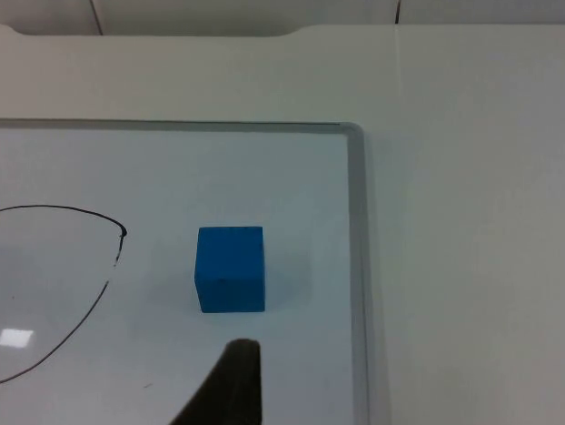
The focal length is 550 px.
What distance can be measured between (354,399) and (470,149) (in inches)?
10.87

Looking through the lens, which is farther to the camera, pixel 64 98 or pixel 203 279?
pixel 64 98

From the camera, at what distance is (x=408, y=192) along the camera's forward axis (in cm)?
50.3

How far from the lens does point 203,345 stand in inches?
16.26

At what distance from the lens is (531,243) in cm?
45.9

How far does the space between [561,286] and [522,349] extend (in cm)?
6.9

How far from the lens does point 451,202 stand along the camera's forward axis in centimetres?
49.2

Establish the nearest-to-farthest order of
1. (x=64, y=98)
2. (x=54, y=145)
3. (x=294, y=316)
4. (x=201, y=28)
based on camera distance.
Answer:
(x=294, y=316)
(x=54, y=145)
(x=64, y=98)
(x=201, y=28)

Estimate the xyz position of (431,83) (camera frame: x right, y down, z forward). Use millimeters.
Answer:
(159, -139, 602)

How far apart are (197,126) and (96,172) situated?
0.364 feet

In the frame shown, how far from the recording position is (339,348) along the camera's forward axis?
40.5 centimetres

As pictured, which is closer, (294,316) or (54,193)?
(294,316)

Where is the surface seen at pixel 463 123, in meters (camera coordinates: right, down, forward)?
(0.181, -0.089, 0.558)

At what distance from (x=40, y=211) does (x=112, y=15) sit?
340 mm

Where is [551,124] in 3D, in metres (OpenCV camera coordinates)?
(0.264, -0.086, 0.550)

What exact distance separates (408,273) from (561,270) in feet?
0.392

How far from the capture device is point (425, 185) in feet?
1.665

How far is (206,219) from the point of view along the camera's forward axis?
19.43 inches

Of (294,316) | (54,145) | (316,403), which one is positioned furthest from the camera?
(54,145)

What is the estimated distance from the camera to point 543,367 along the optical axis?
38.9 cm

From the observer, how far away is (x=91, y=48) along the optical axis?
684mm

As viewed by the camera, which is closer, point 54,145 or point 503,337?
point 503,337

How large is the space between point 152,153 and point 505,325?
0.358 meters
